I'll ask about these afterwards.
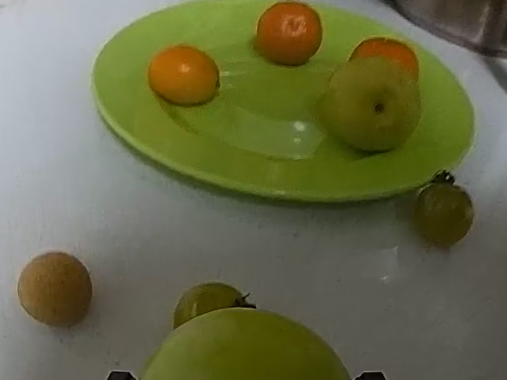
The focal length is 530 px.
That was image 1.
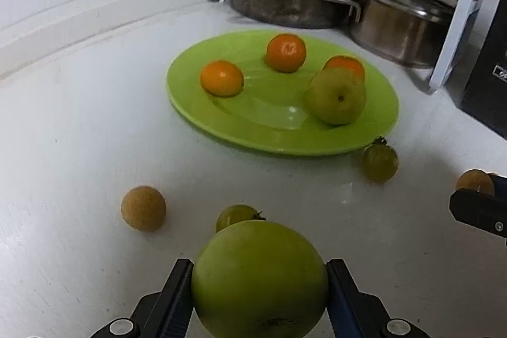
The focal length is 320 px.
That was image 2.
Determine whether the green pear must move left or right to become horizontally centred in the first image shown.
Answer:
left
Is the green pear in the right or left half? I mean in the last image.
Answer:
right
